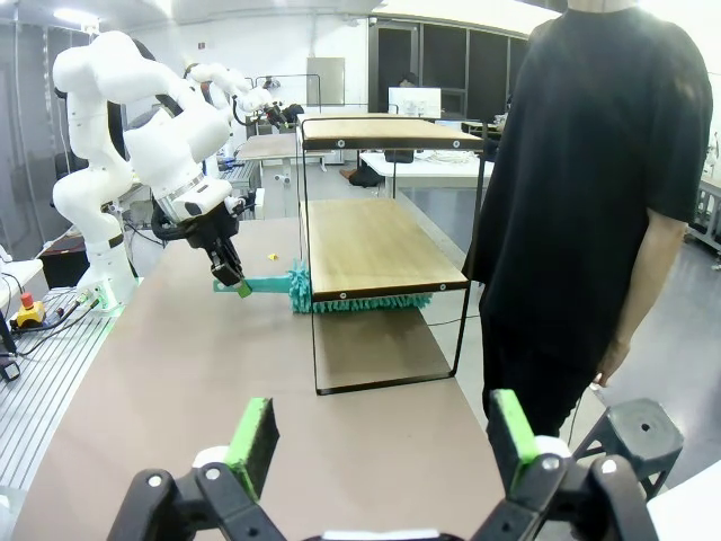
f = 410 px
Of the black shirt at 586,203 and the point at 398,308, the lower depth value goes to the black shirt at 586,203.
The distance between the lens and the point at 12,213 is 123.2 inches.
The depth at the point at 295,358 is 24.6 inches.
From where the picture was taken, the point at 670,170 is about 15.7 inches away.
From the lens, the point at 651,29 is about 14.2 inches away.
